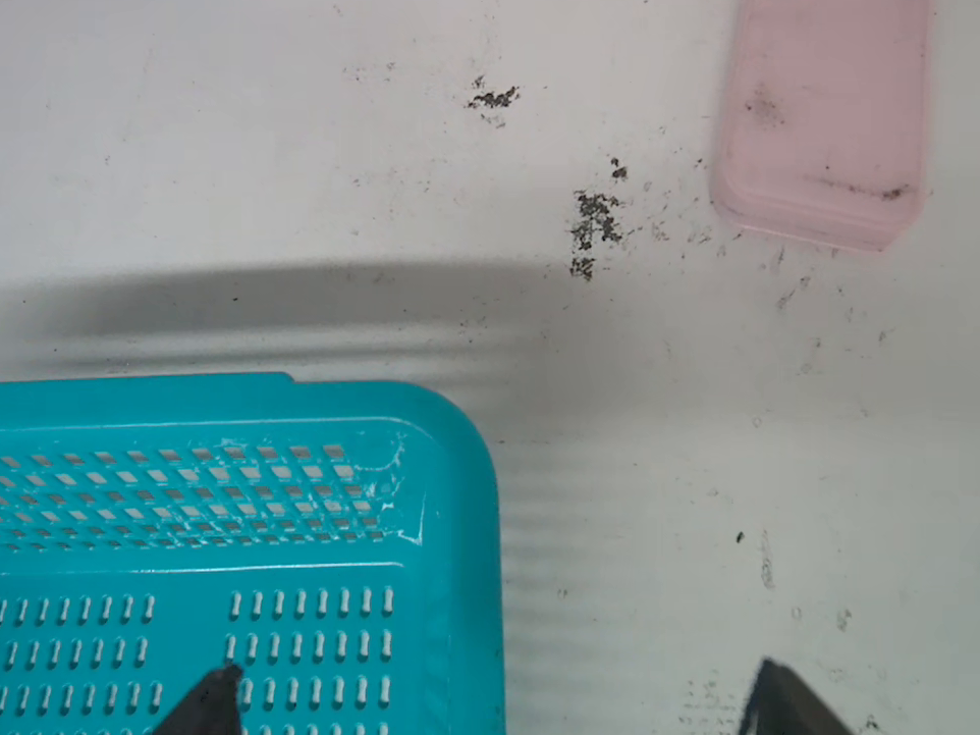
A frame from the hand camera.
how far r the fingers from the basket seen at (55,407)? 0.180 m
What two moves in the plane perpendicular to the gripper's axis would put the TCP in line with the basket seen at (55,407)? 0.134 m left, 0.033 m down
